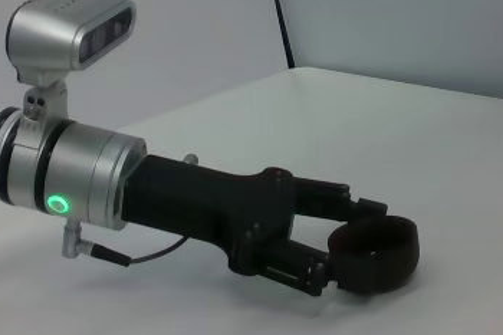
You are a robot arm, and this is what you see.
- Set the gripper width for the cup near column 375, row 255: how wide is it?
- 2.0 inches.
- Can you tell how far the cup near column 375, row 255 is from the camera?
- 18.5 inches.
